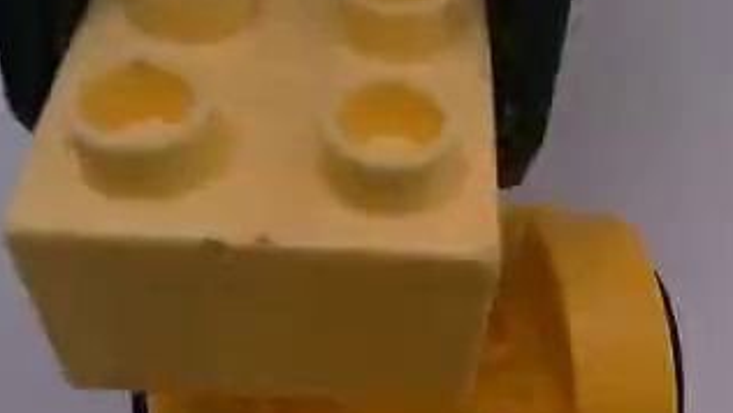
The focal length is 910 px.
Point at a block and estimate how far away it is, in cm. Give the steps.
Position in the image: (253, 209)
Endpoints: (32, 151), (495, 172)
Apparent span = sqrt((495 - 32)^2 + (172 - 151)^2) = 463 px
True span: about 3.1 cm
Distance from the camera = focal length * true span / apparent span = 910 * 3.1 / 463 = 6.1 cm
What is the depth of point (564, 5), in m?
0.073
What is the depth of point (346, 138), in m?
0.063
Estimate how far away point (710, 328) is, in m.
0.139
